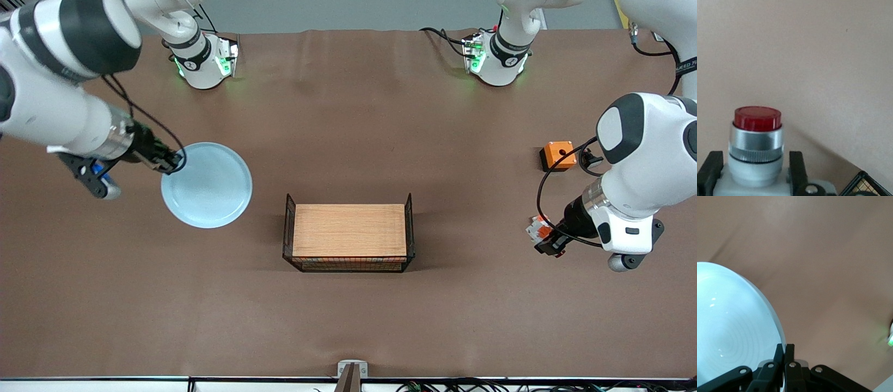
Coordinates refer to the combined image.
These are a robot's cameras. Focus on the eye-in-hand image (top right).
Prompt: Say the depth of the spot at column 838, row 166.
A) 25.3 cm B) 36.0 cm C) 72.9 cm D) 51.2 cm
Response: D)

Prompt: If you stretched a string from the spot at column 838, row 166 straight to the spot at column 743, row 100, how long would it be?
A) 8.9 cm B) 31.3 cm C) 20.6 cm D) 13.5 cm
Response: C)

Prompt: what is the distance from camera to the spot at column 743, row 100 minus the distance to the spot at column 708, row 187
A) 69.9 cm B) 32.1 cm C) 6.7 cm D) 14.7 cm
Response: B)

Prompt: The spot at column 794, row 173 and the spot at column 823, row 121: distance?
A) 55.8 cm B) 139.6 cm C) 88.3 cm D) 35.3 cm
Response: D)

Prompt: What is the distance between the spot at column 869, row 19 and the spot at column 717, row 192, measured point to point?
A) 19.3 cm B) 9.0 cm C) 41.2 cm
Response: C)

